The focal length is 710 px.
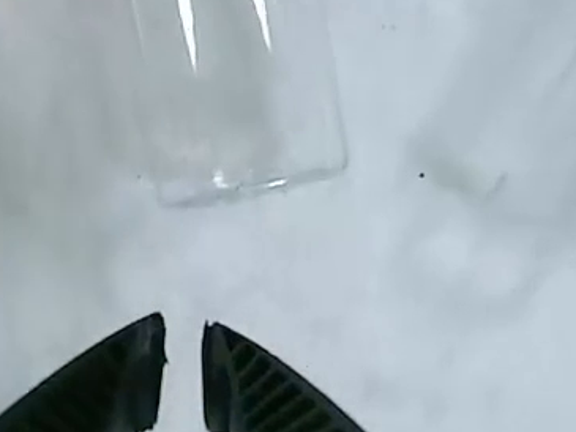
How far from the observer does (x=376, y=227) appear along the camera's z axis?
7.75 inches

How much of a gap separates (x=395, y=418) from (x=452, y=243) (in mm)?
52

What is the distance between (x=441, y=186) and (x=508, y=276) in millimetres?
32

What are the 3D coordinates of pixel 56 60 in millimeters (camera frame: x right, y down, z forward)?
(-57, -39, 175)

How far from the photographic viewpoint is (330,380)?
196mm

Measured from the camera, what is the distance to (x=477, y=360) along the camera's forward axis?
205 mm

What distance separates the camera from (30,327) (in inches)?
6.95

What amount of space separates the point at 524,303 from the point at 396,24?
85mm

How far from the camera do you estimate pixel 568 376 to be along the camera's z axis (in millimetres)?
211

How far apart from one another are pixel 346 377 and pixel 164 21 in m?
0.106

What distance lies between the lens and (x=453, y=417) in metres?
0.205

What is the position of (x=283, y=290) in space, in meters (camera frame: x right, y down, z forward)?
(-0.001, 0.020, 0.192)

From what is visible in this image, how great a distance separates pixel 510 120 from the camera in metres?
0.202

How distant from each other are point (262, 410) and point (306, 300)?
0.267 feet

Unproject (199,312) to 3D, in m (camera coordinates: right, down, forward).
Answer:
(-0.023, 0.026, 0.186)

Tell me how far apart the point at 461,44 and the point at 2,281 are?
0.134 m

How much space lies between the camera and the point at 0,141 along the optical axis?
0.173 meters

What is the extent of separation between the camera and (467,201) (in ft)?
0.658
